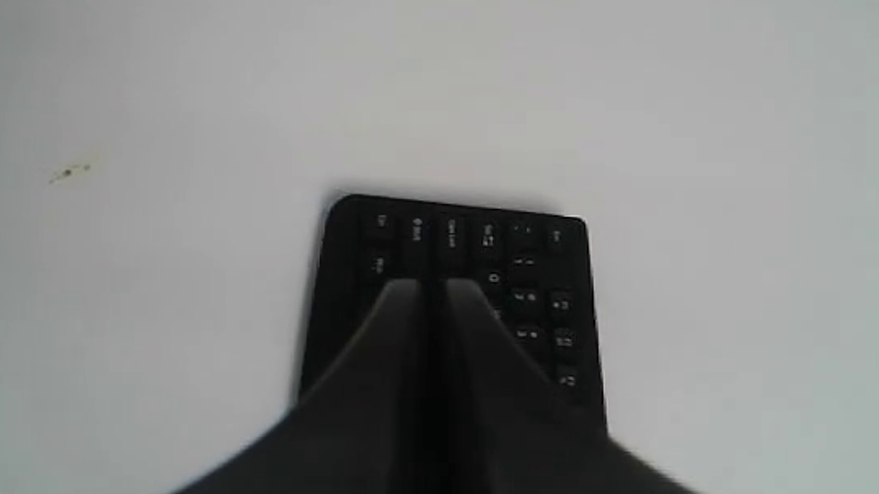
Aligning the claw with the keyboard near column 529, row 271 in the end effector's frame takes 57 mm to the right and 127 mm down.
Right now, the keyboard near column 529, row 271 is 300 mm from the gripper tips.
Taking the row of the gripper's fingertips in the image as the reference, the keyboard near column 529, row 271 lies above it.
